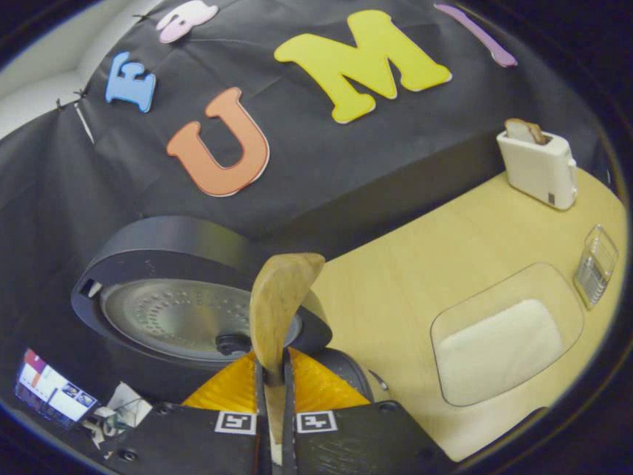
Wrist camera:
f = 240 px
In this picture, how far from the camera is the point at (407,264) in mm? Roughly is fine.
About 562 millimeters.
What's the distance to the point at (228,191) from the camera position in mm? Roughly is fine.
About 706 millimeters.
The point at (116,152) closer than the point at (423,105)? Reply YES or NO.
NO.
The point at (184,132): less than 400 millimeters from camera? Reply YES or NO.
NO.
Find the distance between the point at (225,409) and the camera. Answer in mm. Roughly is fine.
About 66 millimeters.
